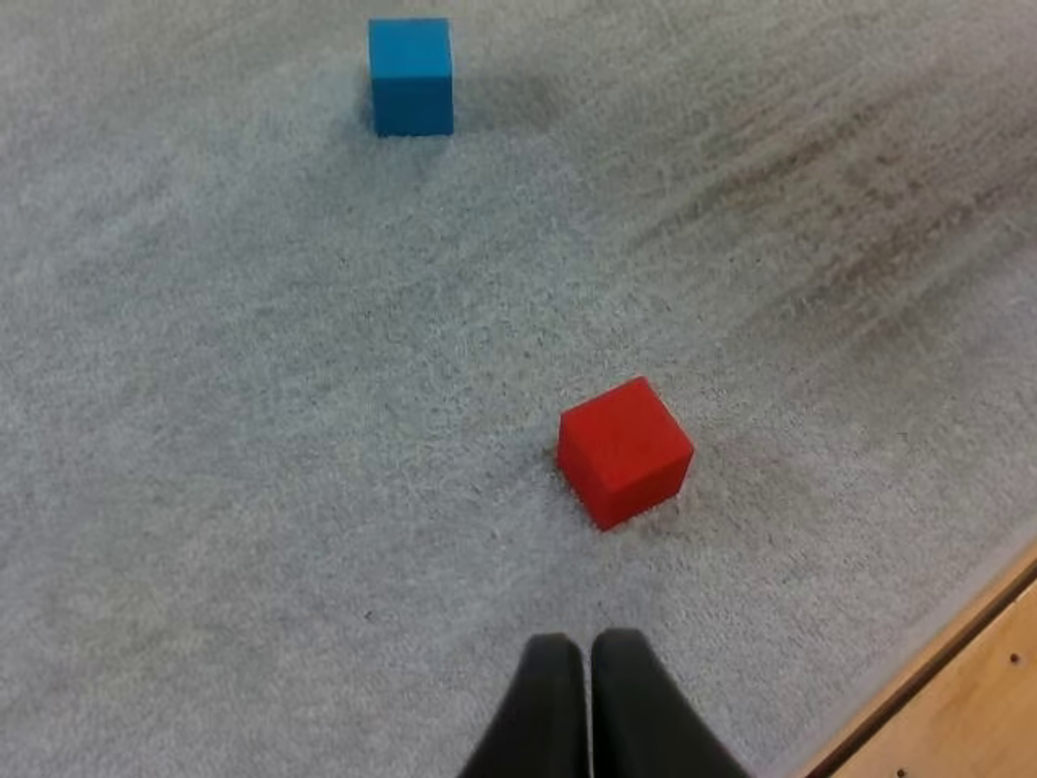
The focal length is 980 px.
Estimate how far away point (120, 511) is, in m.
0.410
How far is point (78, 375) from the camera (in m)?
0.441
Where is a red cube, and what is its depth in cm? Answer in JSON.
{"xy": [624, 454], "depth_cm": 38.6}
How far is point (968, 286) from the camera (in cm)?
48.3
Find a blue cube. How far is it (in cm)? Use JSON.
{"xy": [409, 73], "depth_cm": 48.4}
